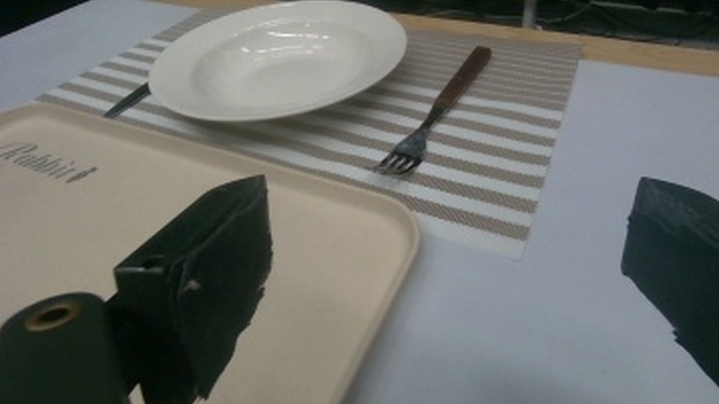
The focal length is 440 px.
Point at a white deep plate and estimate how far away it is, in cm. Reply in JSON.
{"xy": [278, 57], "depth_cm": 41.8}
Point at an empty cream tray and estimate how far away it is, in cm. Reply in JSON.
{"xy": [69, 208], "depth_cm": 28.5}
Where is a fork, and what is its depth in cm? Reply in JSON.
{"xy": [434, 113], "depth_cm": 33.9}
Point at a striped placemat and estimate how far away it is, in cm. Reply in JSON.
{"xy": [501, 157], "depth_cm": 30.1}
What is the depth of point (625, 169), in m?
0.285
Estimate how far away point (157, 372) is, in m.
0.065
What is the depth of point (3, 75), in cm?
44.2
